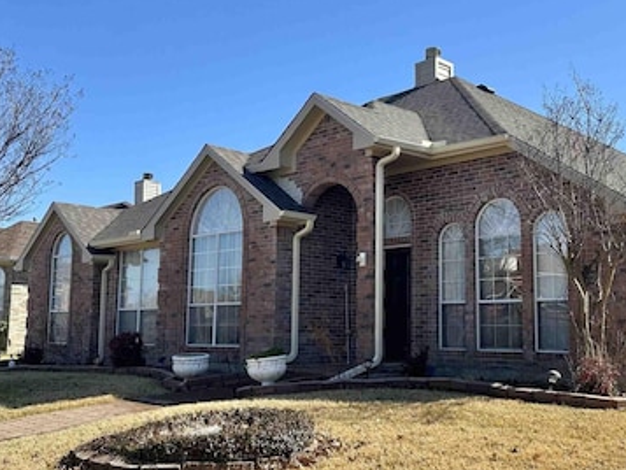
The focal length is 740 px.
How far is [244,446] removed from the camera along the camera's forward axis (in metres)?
7.46

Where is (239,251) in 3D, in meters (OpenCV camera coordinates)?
(-1.57, 0.36, 16.03)

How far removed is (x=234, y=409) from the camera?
9.65m

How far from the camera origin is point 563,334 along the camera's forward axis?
1204cm

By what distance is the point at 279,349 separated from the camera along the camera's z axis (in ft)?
45.0

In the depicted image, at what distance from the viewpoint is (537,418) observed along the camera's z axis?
8802 millimetres

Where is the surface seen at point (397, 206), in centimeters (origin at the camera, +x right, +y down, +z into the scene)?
(169, -58, 1467)

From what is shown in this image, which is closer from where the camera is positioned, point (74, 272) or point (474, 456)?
point (474, 456)

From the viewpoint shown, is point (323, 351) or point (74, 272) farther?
point (74, 272)

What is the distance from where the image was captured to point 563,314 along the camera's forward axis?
1207 cm

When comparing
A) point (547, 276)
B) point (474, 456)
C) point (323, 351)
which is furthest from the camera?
point (323, 351)

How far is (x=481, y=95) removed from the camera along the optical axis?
52.1 feet

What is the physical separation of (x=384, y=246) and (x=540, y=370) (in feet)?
13.4

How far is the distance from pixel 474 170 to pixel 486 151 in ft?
1.58

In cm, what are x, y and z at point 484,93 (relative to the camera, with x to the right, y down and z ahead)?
(393, -322, 1662)

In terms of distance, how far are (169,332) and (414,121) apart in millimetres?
7488

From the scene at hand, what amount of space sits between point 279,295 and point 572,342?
5.71 m

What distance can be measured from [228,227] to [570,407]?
8.96m

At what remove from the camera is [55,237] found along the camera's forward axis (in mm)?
22812

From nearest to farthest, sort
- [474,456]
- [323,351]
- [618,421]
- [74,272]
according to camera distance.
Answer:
1. [474,456]
2. [618,421]
3. [323,351]
4. [74,272]

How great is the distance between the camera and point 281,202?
14964 millimetres

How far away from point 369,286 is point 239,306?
3534 mm

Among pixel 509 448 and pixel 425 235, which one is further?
pixel 425 235
